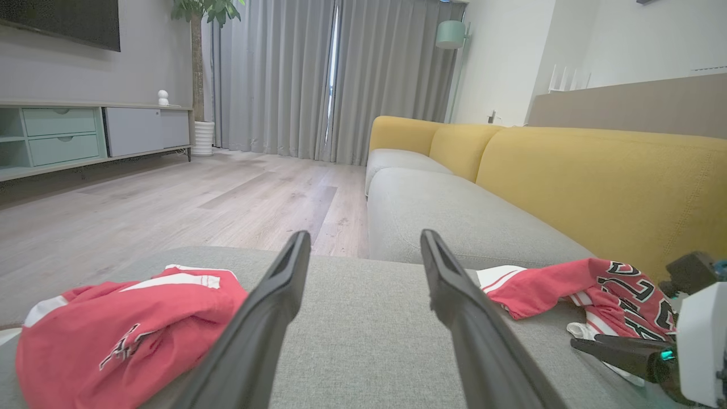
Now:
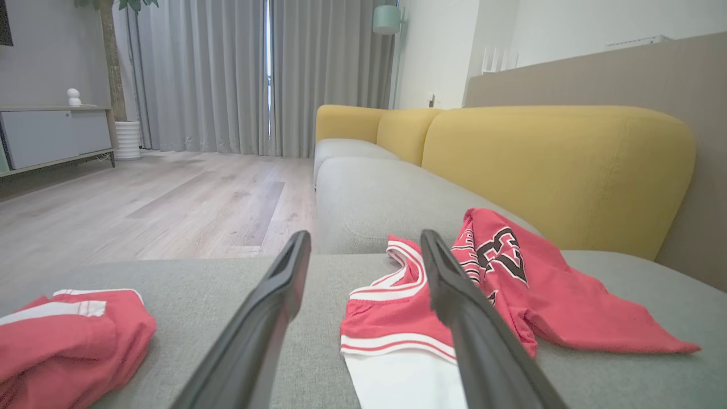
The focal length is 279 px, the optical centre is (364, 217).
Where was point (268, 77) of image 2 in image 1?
[330, 87]
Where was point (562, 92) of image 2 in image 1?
[639, 117]
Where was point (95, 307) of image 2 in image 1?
[212, 280]
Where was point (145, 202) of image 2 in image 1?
[215, 195]
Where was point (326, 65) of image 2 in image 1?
[386, 77]
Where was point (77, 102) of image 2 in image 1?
[165, 102]
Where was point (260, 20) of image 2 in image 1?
[328, 34]
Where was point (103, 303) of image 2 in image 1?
[217, 279]
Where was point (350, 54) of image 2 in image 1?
[410, 67]
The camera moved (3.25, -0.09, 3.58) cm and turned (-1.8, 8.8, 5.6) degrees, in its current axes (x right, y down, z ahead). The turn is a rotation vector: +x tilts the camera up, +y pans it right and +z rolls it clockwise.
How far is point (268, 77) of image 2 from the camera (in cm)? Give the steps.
Same point in image 1: (330, 87)
Lens distortion: small
With the camera's turn undone = (330, 87) rotated by (1.8, -8.8, -5.6) degrees = (271, 78)
Parallax in x = 271 − 268 = 3 px, too small to triangulate
Depth ≈ 320.6 cm
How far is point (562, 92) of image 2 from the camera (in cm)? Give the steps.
Same point in image 1: (639, 117)
Lens distortion: too large to triangulate
Depth ≈ 111.1 cm
